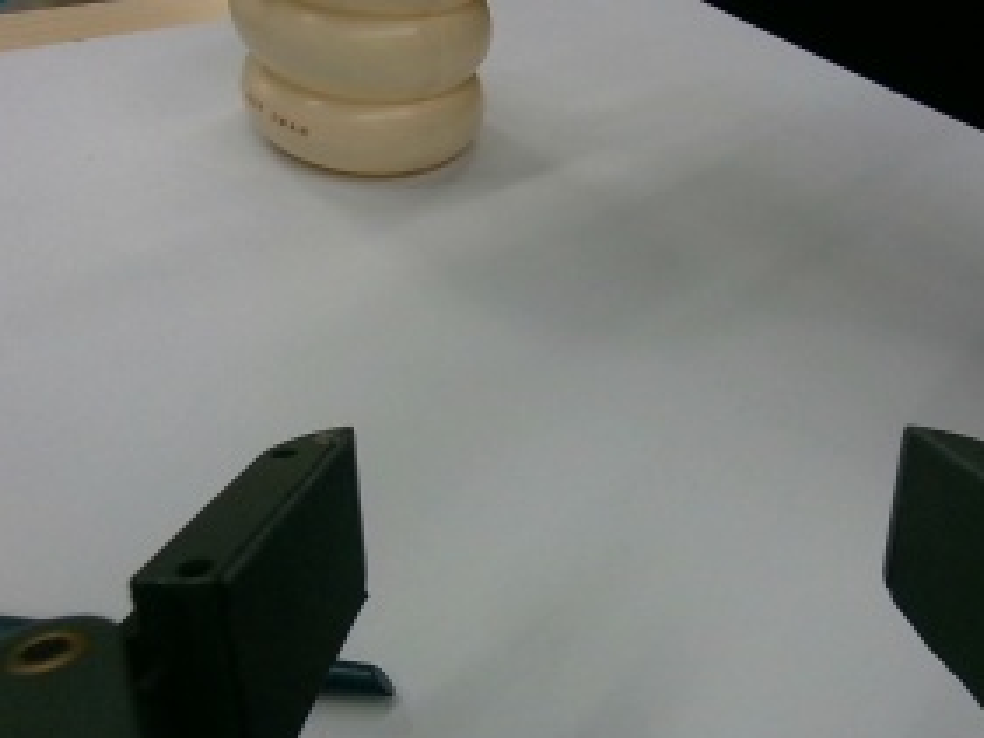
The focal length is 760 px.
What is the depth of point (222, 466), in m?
0.207
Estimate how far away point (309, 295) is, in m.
0.262
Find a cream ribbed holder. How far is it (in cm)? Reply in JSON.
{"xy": [362, 96], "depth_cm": 28.7}
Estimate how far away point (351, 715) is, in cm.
16.8
